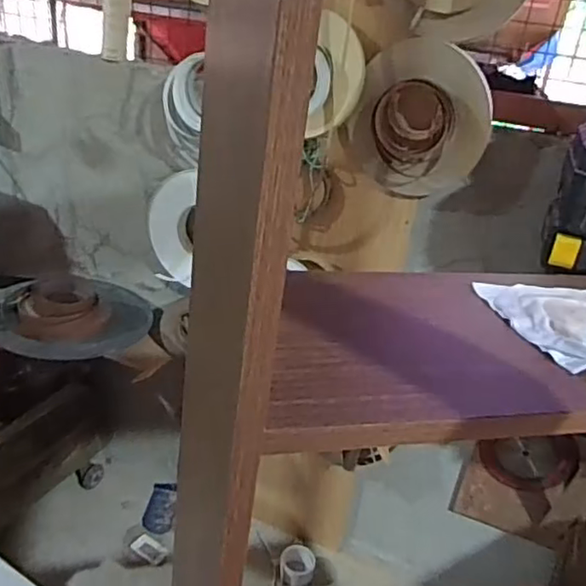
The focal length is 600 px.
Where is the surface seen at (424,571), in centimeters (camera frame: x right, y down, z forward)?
(41.5, 88.0, 187.8)

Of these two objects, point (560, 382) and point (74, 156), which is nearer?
point (560, 382)

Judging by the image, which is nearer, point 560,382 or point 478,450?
point 560,382

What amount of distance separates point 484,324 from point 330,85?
0.99 meters

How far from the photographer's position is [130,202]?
1.85 m

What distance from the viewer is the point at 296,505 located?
193.5 centimetres

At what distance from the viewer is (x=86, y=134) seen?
1830 mm

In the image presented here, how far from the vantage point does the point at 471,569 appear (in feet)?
5.99

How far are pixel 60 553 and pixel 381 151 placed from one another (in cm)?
155.9

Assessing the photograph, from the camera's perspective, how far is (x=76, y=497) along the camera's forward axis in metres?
2.01

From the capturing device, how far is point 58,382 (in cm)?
183.9

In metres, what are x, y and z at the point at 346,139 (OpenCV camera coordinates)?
(0.132, -0.383, 1.482)

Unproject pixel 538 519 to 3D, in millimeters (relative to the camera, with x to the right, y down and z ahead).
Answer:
(681, 629, 1650)

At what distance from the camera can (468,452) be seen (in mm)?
1704

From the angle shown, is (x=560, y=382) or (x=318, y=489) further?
(x=318, y=489)

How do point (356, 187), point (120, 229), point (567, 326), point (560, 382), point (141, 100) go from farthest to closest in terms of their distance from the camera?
point (120, 229)
point (141, 100)
point (356, 187)
point (567, 326)
point (560, 382)

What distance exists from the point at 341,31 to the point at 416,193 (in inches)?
16.64

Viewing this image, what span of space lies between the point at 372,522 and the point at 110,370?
992mm

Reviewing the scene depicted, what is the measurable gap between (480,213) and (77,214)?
1.26 meters

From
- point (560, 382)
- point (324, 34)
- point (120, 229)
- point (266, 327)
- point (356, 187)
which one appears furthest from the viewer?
point (120, 229)

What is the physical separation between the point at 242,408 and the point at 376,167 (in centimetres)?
122.1

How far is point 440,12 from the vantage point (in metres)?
1.28

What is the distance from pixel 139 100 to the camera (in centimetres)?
171.7
